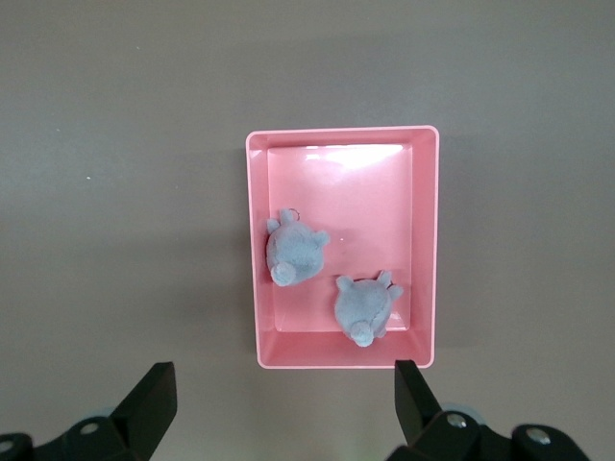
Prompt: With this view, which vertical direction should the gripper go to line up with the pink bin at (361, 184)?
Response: Up.

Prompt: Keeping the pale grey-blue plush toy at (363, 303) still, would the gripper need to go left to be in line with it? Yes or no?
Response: No.

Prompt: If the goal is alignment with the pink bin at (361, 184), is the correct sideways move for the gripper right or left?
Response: Right.

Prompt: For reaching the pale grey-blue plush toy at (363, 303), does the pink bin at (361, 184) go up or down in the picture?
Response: Down.

